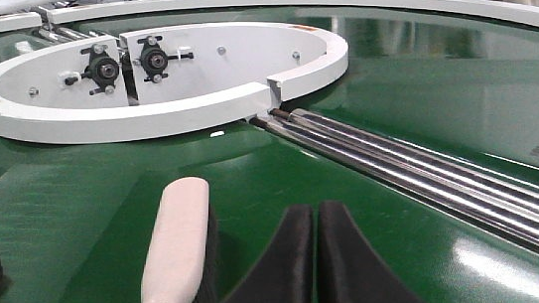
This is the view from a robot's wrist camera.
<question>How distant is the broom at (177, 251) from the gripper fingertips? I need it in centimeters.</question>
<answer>22.0 cm</answer>
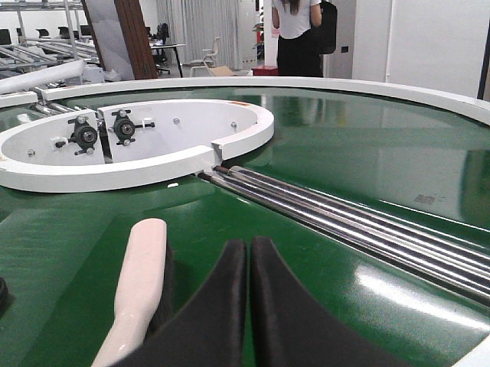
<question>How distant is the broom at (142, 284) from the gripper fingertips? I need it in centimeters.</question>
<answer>21.0 cm</answer>
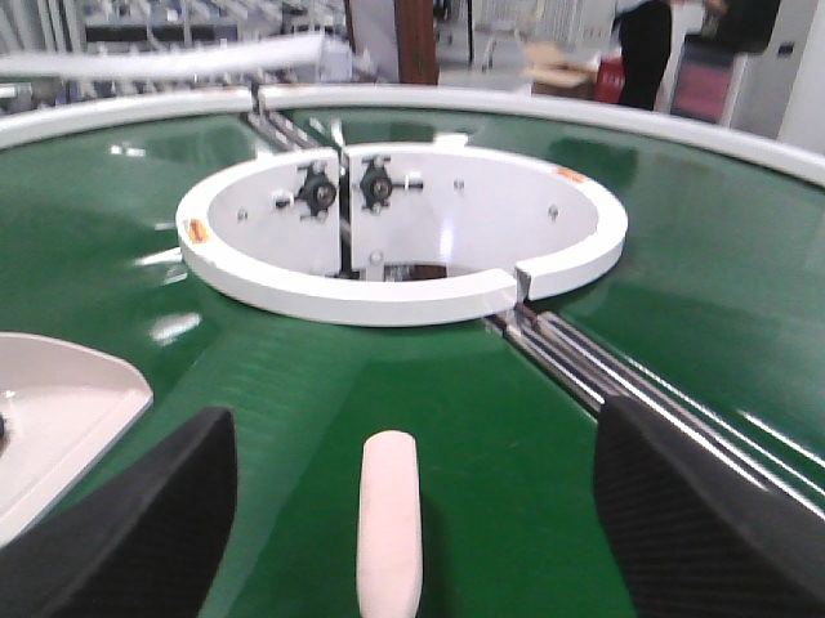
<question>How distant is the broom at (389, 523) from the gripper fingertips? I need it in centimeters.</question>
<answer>28.9 cm</answer>
